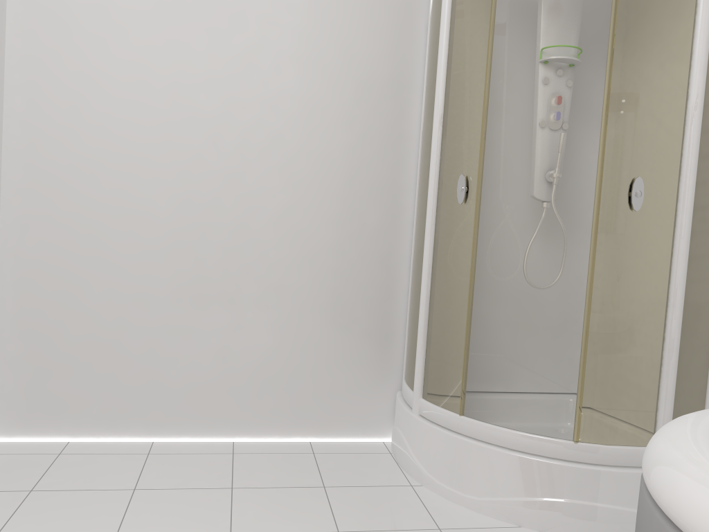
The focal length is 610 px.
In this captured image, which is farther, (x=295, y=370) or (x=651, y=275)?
(x=295, y=370)

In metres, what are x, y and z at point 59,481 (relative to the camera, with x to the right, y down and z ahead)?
(-1.04, 0.76, 2.16)

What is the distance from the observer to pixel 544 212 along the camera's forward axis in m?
2.63

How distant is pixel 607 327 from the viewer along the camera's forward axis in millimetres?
1975

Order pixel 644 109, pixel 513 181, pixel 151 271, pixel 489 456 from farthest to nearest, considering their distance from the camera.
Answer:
pixel 513 181 > pixel 151 271 > pixel 489 456 > pixel 644 109

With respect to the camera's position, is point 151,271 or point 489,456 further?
point 151,271

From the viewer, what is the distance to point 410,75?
8.84 feet

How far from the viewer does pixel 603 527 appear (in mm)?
1973

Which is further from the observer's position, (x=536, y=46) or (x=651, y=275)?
(x=536, y=46)

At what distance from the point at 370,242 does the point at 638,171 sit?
1148 millimetres

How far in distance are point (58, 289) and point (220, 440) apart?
0.92m

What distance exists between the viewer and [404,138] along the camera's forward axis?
107 inches

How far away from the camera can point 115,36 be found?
97.0 inches

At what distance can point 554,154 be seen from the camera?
2.61 m

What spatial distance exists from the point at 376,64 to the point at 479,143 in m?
0.75

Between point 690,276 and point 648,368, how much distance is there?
1.08 ft

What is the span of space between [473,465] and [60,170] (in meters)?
1.95

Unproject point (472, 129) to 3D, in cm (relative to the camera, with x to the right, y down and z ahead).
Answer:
(42, -49, 220)

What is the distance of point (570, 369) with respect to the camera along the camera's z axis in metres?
2.91

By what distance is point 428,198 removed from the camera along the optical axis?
2.38m

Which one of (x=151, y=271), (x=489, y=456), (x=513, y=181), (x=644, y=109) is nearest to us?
(x=644, y=109)

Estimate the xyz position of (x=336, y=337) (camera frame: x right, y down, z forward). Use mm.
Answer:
(-78, 314, 2717)

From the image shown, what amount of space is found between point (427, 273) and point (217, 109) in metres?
1.11
